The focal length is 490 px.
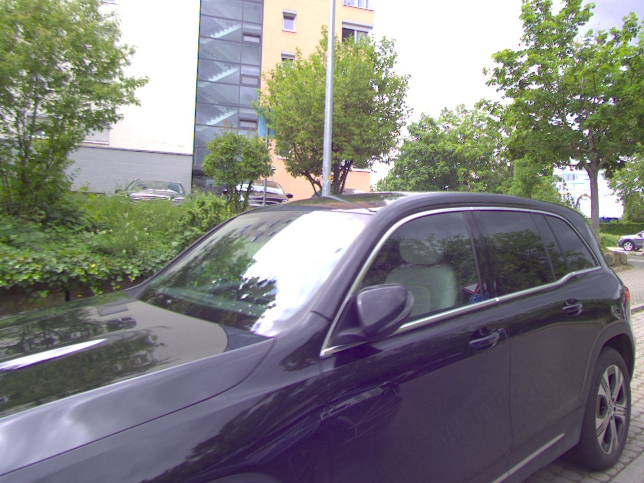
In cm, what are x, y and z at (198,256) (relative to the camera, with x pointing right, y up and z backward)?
(-67, -8, -269)

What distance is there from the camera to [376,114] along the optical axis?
386 inches

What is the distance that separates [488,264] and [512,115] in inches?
551

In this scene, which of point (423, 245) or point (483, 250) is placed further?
point (483, 250)

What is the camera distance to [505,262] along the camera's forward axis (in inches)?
130

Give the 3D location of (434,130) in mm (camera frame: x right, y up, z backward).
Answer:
(14546, 13836, -61704)

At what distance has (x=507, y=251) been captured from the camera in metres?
3.33

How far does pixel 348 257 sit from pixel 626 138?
18.6 metres

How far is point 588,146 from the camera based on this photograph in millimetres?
16733

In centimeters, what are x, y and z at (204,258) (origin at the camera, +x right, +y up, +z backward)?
(-66, -9, -275)

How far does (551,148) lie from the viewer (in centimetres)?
1761

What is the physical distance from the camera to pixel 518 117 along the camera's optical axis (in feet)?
51.3

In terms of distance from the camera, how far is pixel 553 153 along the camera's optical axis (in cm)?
1782

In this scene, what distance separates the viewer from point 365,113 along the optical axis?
920 cm

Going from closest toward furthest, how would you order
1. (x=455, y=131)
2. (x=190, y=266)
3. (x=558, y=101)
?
(x=190, y=266) < (x=558, y=101) < (x=455, y=131)

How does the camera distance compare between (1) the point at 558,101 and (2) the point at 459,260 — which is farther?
(1) the point at 558,101

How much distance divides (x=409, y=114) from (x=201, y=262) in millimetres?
8092

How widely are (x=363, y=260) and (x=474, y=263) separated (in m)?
0.90

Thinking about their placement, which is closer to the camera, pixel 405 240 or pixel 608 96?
pixel 405 240

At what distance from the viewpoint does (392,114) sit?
9828mm

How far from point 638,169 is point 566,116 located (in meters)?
35.5

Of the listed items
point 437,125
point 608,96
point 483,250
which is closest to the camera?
point 483,250

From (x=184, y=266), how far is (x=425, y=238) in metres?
1.32
